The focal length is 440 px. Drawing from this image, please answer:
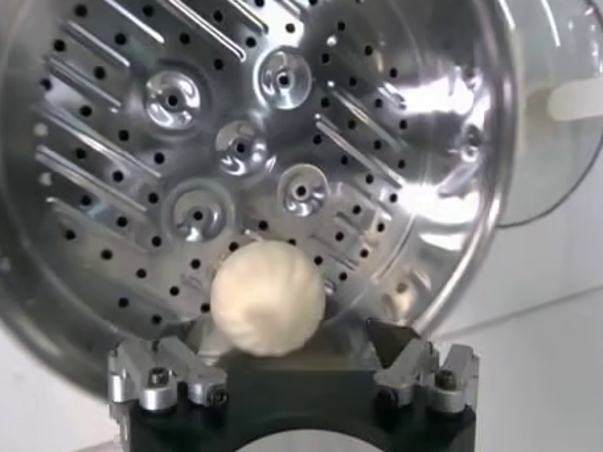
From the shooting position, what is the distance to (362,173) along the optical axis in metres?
0.32

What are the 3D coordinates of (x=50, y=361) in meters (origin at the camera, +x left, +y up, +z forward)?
(0.117, -0.063, 0.194)

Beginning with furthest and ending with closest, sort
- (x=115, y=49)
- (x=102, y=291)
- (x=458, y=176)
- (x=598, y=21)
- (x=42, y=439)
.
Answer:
(x=598, y=21), (x=42, y=439), (x=458, y=176), (x=102, y=291), (x=115, y=49)

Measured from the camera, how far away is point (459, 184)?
0.30 m

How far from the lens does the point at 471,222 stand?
11.12 inches

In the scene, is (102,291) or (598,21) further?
(598,21)

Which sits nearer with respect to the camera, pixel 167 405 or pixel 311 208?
pixel 167 405

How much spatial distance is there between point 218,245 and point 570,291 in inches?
21.70

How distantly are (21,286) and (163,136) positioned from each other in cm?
11.6

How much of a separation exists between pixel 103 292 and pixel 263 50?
184 millimetres

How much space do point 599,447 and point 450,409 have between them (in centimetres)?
33.9

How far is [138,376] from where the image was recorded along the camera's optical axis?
14.1cm

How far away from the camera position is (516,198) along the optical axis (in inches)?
22.21

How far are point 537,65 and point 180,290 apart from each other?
0.49 meters

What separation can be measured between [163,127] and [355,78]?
132 millimetres

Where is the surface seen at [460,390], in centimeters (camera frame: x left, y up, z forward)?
(-5.3, -5.5, 15.1)

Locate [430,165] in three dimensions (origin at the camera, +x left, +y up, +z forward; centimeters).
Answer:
(-9.2, 4.3, 32.2)

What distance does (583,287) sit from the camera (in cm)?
64.0

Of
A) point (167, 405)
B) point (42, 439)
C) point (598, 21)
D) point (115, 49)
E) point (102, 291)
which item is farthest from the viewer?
point (598, 21)

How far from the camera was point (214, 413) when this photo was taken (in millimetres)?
139

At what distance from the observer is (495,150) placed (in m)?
0.27

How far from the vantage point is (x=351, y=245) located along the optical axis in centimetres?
32.4

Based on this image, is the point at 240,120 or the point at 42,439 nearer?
the point at 240,120
